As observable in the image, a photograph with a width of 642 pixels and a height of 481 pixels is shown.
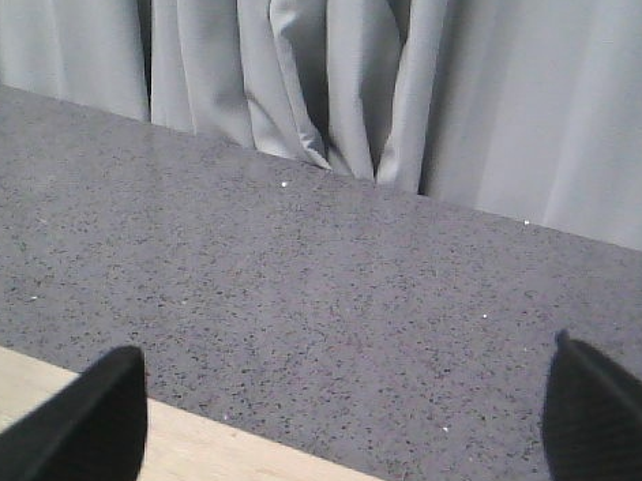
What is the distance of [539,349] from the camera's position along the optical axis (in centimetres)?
43.1

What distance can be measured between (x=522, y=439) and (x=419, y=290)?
136 mm

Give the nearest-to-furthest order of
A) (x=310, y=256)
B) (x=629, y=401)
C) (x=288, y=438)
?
(x=629, y=401), (x=288, y=438), (x=310, y=256)

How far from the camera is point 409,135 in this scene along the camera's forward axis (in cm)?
56.7

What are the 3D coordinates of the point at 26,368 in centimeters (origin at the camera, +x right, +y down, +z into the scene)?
(-15.2, 6.6, 36.2)

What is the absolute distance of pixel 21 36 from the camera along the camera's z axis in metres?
0.70

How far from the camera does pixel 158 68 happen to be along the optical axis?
64.6 cm

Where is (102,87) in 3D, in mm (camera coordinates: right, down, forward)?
(-221, -155, 687)

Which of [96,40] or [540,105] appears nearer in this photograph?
[540,105]

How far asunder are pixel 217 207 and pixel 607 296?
310 mm

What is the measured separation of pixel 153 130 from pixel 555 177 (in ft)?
1.27

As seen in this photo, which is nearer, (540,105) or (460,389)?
(460,389)

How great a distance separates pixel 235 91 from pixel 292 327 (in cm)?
29.3

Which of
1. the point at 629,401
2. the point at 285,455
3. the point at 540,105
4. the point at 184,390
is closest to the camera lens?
the point at 629,401

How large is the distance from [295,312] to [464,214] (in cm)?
20.3

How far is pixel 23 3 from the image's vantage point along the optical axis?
0.68m

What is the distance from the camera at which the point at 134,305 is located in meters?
0.44

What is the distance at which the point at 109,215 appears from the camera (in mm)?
528

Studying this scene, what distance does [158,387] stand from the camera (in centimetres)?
38.1

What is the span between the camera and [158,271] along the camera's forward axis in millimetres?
471

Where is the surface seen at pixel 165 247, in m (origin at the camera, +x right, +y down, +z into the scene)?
(-0.113, 0.005, 0.497)

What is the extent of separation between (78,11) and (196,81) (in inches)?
5.51
